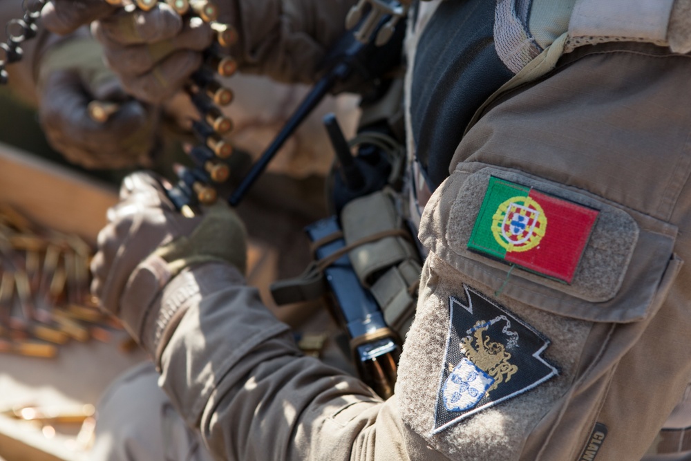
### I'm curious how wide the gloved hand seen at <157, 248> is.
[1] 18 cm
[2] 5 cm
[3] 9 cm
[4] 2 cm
3

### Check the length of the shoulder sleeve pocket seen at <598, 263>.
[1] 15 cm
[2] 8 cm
1

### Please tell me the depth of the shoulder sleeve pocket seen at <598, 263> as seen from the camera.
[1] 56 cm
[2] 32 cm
1

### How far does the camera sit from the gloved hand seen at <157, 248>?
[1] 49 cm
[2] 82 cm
2

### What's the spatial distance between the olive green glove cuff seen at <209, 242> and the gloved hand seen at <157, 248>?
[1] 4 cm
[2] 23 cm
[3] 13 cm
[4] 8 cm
1

